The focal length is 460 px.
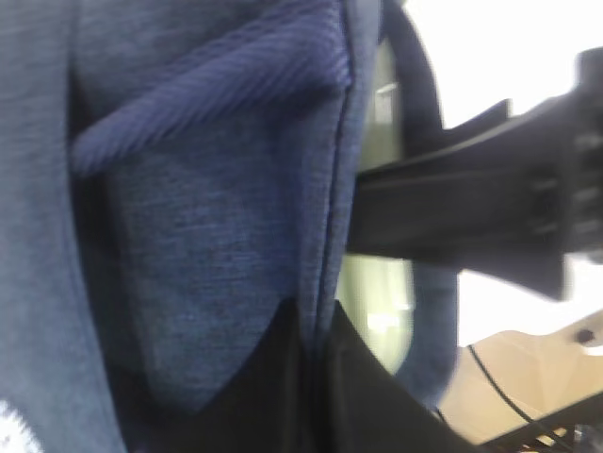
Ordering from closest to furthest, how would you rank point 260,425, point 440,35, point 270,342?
point 260,425 → point 270,342 → point 440,35

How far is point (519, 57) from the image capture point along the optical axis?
15.63 inches

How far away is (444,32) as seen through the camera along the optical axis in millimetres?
370

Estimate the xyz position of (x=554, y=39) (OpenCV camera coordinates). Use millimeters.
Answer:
(219, -148, 404)

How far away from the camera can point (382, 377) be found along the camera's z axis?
81 millimetres

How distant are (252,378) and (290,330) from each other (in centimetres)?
1.9

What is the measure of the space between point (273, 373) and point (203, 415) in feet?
0.053

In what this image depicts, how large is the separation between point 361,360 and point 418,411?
17 millimetres

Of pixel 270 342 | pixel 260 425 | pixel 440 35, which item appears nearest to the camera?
pixel 260 425

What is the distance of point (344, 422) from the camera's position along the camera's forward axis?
0.068 meters

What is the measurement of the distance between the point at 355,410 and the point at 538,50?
420 millimetres

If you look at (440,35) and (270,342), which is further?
(440,35)

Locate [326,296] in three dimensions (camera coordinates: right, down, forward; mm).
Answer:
(6, 19, 102)

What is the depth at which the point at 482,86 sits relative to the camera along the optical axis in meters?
0.389

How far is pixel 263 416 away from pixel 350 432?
0.52 inches

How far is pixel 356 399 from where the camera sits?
74 mm

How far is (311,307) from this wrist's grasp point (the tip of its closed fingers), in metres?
0.021

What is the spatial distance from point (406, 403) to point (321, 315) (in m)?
0.033

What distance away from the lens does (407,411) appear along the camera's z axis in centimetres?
7.1

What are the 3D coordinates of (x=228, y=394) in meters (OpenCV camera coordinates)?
(-0.012, 0.030, 0.076)

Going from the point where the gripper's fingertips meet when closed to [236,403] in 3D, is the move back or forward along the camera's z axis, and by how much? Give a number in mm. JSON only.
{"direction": "back", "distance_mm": 47}

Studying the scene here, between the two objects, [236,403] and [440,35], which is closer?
[236,403]

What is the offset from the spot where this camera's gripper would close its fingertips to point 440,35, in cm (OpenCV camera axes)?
(10.8, -17.1, 24.9)

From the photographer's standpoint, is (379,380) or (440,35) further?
(440,35)

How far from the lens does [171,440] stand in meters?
0.063

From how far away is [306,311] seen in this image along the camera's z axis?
0.105 meters
